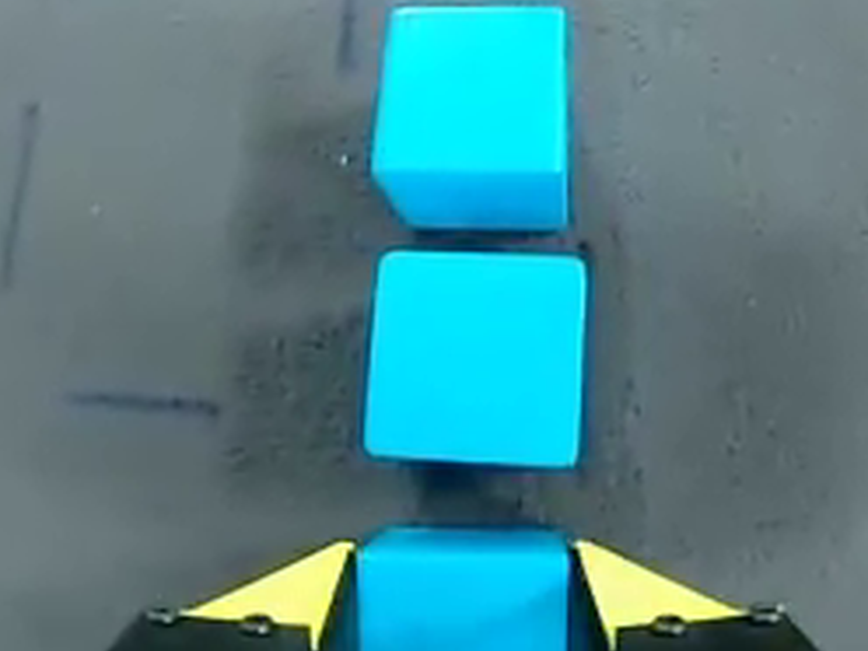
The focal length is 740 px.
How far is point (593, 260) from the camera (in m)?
0.13
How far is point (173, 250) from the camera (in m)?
0.15
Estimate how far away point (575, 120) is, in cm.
14.1
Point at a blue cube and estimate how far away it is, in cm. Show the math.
Pixel: (470, 134)
Opposite edges: (379, 117), (565, 117)
Apparent span = 565 - 379 = 186 px
True span ≈ 2.9 cm
Depth = focal length · true span / apparent span = 740 · 2.9 / 186 = 11.5 cm
